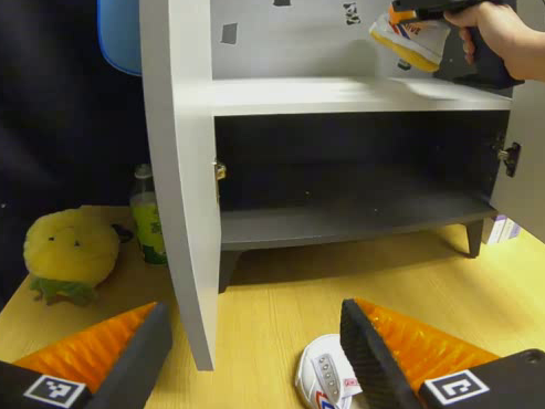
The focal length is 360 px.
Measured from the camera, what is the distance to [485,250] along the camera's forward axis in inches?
23.32

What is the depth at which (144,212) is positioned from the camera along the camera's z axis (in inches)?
22.16

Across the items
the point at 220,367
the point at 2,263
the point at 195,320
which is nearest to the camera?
the point at 195,320

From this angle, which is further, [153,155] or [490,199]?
[490,199]

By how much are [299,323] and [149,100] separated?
424 millimetres

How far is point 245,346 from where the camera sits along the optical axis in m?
0.441

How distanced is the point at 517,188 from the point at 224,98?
0.458 metres

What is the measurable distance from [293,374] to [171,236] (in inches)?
12.31

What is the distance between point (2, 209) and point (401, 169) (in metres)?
0.956

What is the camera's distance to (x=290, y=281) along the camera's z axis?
0.561 metres

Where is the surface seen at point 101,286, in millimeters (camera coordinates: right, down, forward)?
(-279, 169, 531)

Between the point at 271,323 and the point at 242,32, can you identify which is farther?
the point at 242,32

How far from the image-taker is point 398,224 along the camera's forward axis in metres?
0.494

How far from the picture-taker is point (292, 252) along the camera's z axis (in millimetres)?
628

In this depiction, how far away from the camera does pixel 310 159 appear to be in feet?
2.313

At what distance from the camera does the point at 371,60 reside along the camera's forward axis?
63.9 cm

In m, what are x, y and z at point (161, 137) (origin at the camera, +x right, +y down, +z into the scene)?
(-0.054, -0.036, 0.163)

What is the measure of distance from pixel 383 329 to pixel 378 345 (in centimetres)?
1.1

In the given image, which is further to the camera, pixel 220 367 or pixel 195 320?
pixel 220 367

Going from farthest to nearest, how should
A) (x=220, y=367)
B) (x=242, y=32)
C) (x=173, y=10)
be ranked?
(x=242, y=32) > (x=220, y=367) > (x=173, y=10)

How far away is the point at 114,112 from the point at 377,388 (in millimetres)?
745

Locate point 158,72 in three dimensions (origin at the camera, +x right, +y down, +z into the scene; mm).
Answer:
(-53, -68, 145)

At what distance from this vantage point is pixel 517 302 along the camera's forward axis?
462 millimetres
